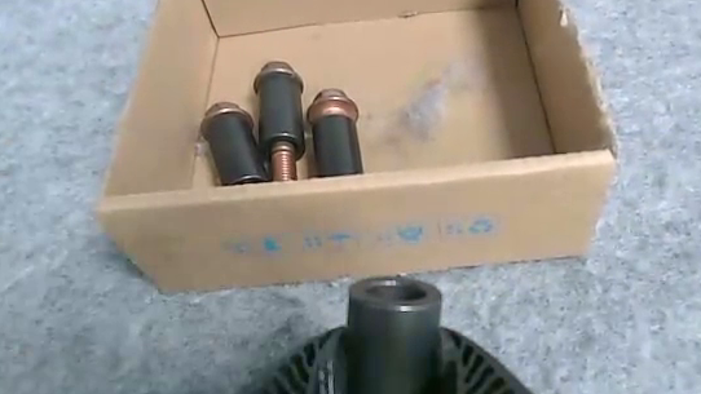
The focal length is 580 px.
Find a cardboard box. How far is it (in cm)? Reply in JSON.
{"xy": [382, 231], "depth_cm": 18.2}
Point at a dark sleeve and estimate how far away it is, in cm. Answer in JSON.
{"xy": [391, 377], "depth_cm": 11.8}
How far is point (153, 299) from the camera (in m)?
0.206
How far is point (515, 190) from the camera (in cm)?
17.0
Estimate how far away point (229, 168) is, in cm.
21.8
